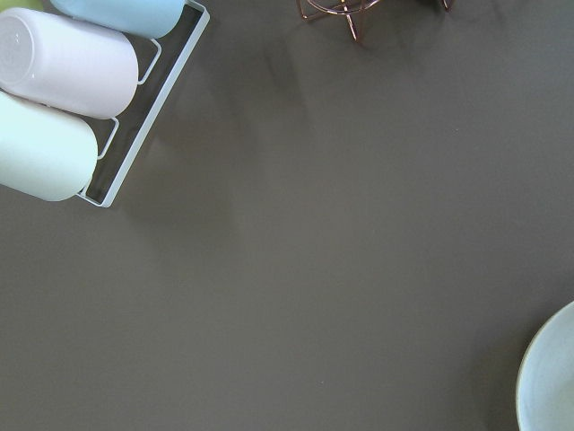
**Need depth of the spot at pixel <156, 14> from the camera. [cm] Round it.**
33 cm

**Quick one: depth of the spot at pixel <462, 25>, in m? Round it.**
0.40 m

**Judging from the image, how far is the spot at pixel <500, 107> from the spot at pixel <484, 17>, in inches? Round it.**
4 in

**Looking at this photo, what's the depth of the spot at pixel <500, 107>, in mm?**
386 mm

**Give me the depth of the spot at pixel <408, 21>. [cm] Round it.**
40 cm

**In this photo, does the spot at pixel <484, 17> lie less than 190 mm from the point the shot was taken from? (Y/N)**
N

